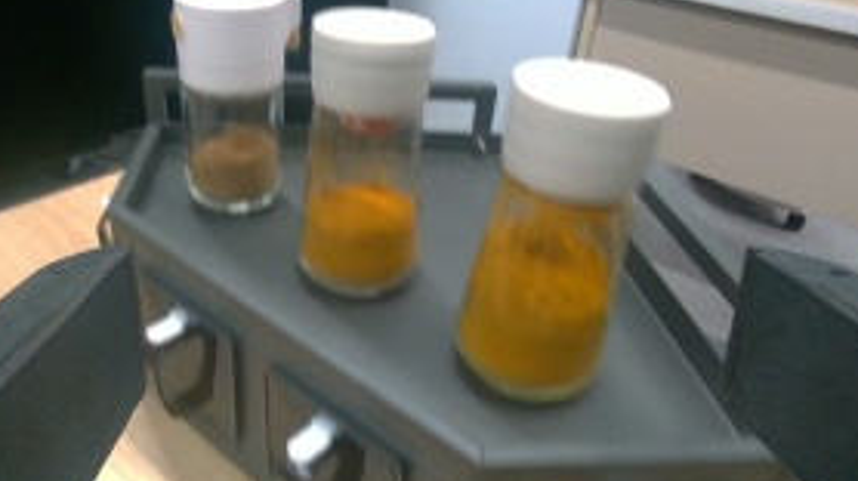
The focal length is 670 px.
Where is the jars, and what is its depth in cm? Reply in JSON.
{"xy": [560, 229], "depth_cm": 24.2}
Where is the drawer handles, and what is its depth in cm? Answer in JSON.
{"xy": [316, 445], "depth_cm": 28.5}
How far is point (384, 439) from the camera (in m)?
0.280
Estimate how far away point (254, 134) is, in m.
0.386
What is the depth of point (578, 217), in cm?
23.8
